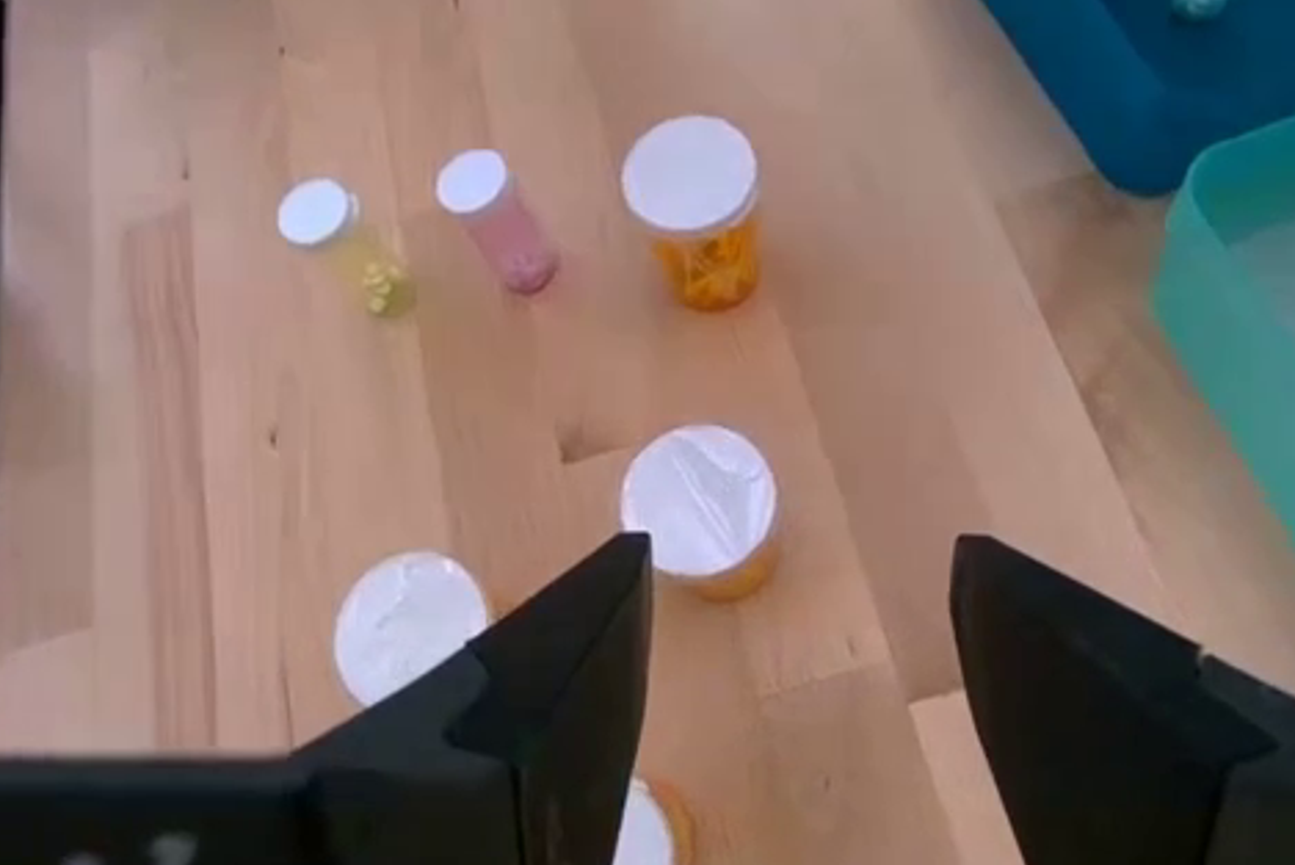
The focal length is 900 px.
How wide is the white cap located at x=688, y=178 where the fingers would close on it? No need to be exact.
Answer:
That'd be about 44 millimeters.
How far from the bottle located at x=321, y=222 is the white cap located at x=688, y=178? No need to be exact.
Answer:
roughly 131 millimeters
